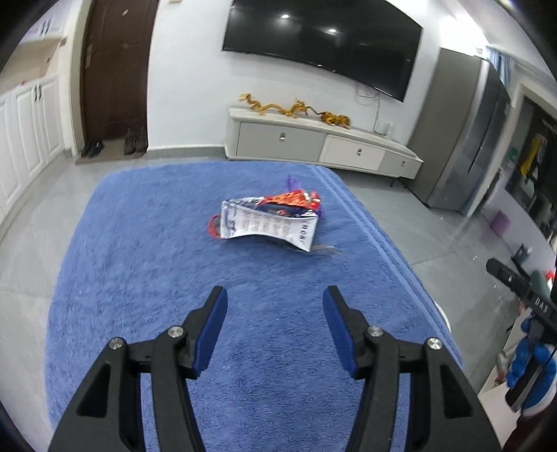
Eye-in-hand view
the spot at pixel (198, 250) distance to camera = 0.284m.
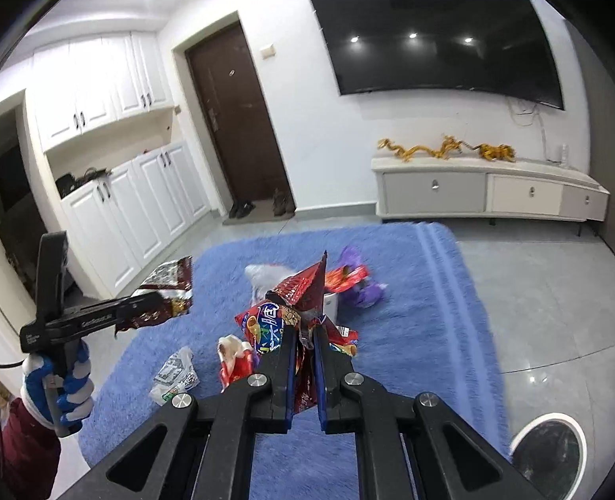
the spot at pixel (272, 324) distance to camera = 0.125m.
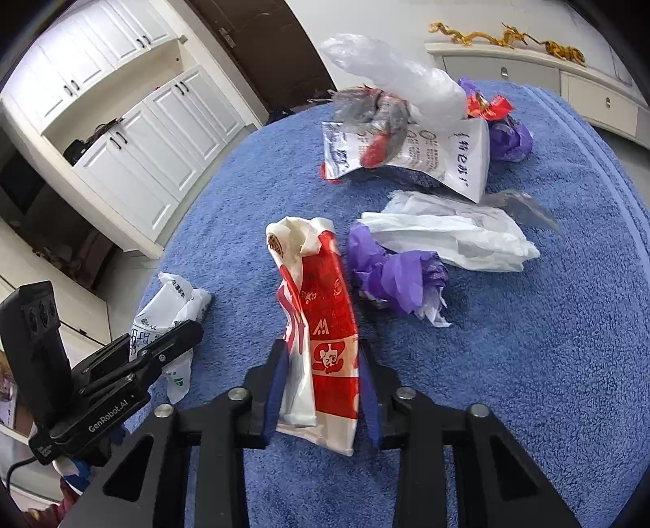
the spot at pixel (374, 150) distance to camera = 0.127m.
